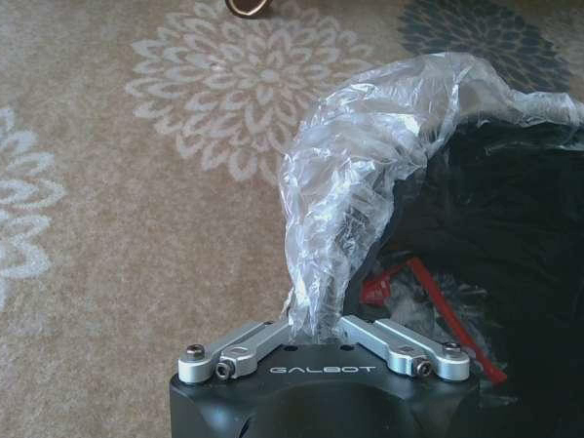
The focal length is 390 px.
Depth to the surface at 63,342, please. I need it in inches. 15.9 in
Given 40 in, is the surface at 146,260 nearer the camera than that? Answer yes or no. yes
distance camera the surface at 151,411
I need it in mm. 388 mm
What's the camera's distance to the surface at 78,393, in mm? 384 mm
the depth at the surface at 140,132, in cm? 55.4 cm
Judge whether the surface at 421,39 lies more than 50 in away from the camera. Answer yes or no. no
